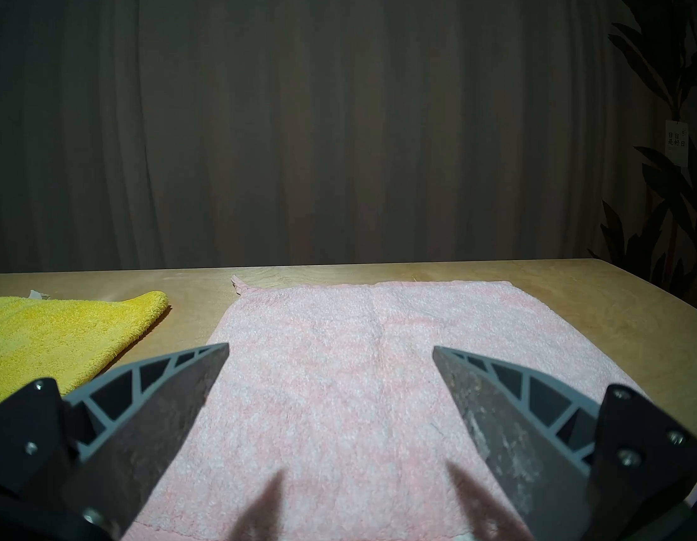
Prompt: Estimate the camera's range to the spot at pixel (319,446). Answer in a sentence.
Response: The distance from the camera to the spot at pixel (319,446) is 16.4cm.

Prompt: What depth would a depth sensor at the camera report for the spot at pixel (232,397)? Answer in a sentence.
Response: In camera coordinates, the spot at pixel (232,397) has a depth of 19.8cm.

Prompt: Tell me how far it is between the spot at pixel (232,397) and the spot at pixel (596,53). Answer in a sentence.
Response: Between the spot at pixel (232,397) and the spot at pixel (596,53), the distance is 133.2cm.

